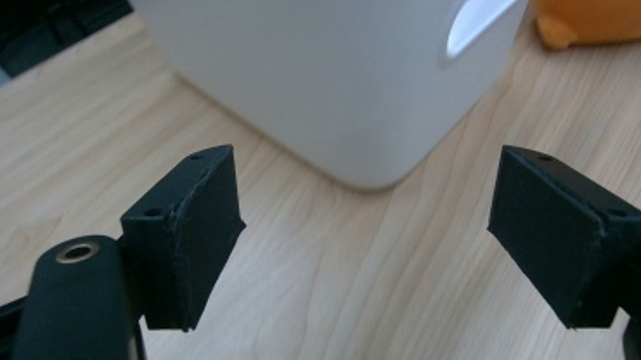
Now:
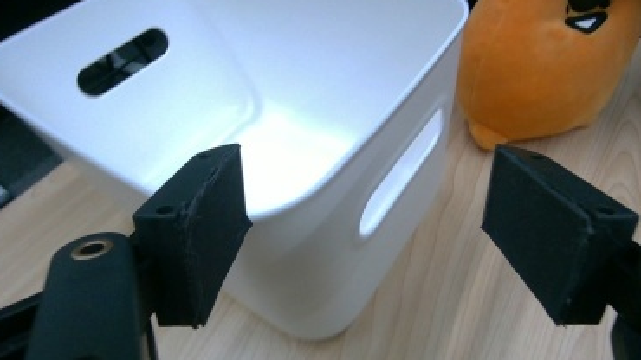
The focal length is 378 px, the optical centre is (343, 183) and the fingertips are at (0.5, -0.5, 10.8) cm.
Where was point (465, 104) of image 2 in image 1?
out of view
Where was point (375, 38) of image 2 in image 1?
out of view
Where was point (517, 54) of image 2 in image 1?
out of view
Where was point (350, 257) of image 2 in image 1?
[434, 73]
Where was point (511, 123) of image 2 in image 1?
[588, 16]
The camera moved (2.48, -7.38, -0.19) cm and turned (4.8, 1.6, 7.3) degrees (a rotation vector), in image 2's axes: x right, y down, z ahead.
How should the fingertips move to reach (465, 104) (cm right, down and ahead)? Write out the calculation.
Same point in image 1: out of view, so can't triangulate
Depth by eye ≈ 30.1 cm
Right of the camera = (x - centre x) × depth / focal length = (465 - 343) × 30.1 / 378 = 9.7 cm
Down from the camera = (y - centre y) × depth / focal length = (104 - 183) × 30.1 / 378 = -6.3 cm
From the fingertips = (right, down, depth) - fingertips = (9.7, -6.3, 30.1) - (0.5, -0.5, 10.8) = (9.2, -5.8, 19.3) cm
If I closed now, would that point be between the fingertips? no
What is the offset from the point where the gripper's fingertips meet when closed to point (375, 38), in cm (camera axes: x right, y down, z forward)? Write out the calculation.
Same point in image 1: out of view, so can't triangulate
Depth by eye ≈ 25.9 cm
Right of the camera = (x - centre x) × depth / focal length = (375 - 343) × 25.9 / 378 = 2.2 cm
Down from the camera = (y - centre y) × depth / focal length = (38 - 183) × 25.9 / 378 = -9.9 cm
From the fingertips = (right, down, depth) - fingertips = (2.2, -9.9, 25.9) - (0.5, -0.5, 10.8) = (1.7, -9.4, 15.1) cm
If I closed now, would that point be between the fingertips? no
